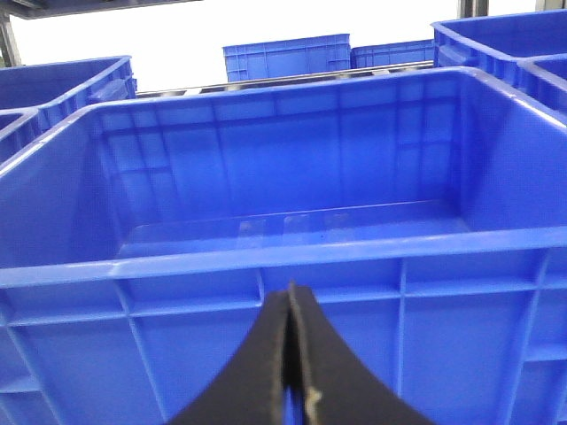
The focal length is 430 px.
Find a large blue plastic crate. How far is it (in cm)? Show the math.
Position in the image: (325, 53)
Edges: (225, 64), (350, 51)
Apparent span = sqrt((350 - 225)^2 + (64 - 51)^2) = 126 px
True span: about 39.9 cm
Distance from the camera = focal length * true span / apparent span = 430 * 39.9 / 126 = 136.2 cm
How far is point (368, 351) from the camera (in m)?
0.229
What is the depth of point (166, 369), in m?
0.237
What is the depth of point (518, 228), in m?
0.365
